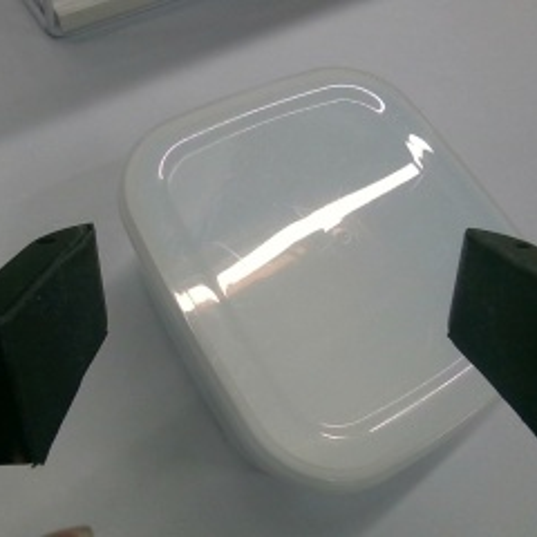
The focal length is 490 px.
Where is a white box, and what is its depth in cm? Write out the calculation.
Location: (309, 278)
Edges: (236, 97), (436, 446)
Apparent size = √((436 − 236)² + (446 − 97)²) = 402 px
Real size ≈ 12.2 cm
Depth = focal length × real size ÷ apparent size = 490 × 12.2 ÷ 402 = 14.9 cm
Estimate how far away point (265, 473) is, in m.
0.18
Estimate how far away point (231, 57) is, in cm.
25.9
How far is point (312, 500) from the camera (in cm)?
17.6
